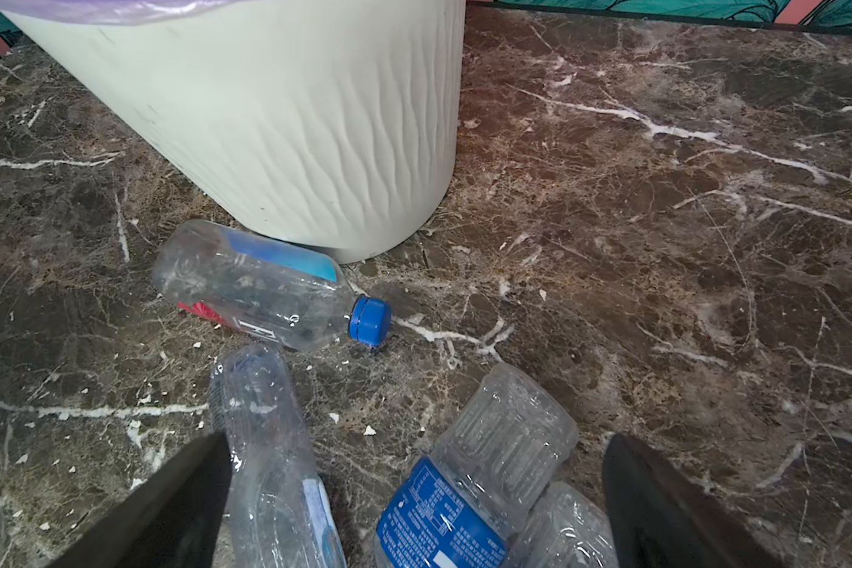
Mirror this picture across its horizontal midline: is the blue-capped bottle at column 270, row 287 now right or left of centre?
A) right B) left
B
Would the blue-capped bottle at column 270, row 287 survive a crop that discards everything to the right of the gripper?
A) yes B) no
A
